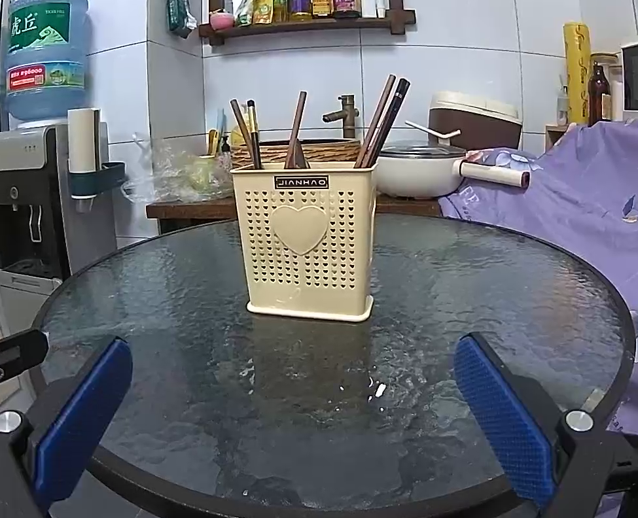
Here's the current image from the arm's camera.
The point at x=413, y=105 sits 131cm from the camera.
Seen from the camera, the point at x=120, y=465 lies at a depth of 21cm.
The range from the camera to the point at x=354, y=318 is 41cm.
Of the point at x=623, y=276 and the point at x=271, y=137, the one farther from the camera is the point at x=271, y=137.
The distance from the point at x=512, y=169 to the point at x=271, y=137 is 87cm.
Ranking the point at x=512, y=169 and the point at x=171, y=449 by depth, the farther comes out as the point at x=512, y=169.
